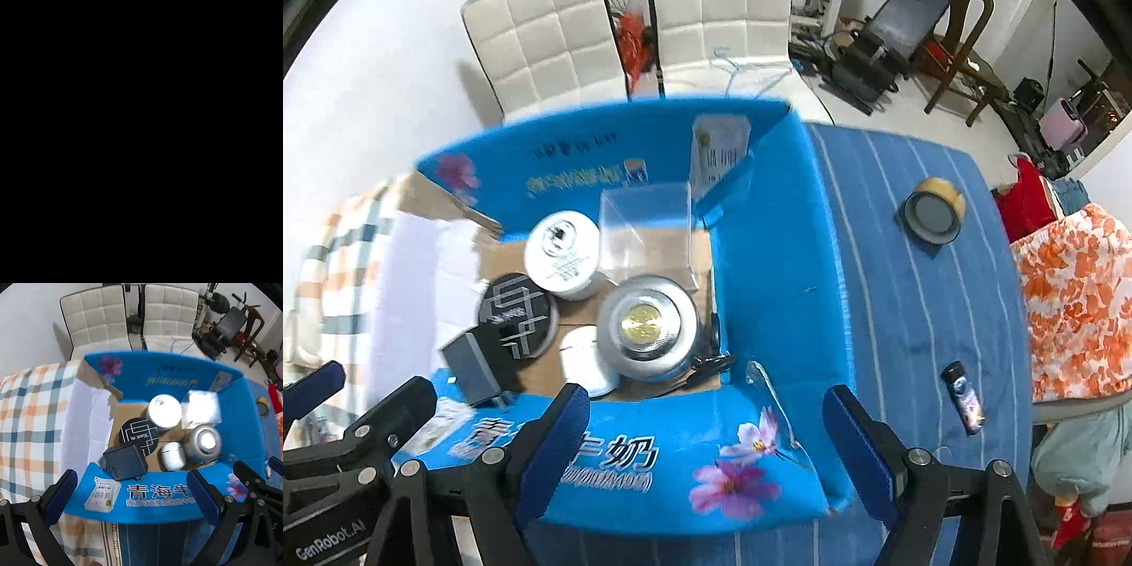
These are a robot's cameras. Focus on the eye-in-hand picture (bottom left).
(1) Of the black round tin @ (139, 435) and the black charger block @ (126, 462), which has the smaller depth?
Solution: the black charger block
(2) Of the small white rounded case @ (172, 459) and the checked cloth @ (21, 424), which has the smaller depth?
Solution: the small white rounded case
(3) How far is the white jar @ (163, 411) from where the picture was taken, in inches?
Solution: 9.7 in
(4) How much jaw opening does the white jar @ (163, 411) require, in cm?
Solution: 7.0 cm
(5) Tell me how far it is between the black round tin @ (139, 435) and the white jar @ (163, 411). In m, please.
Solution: 0.066 m
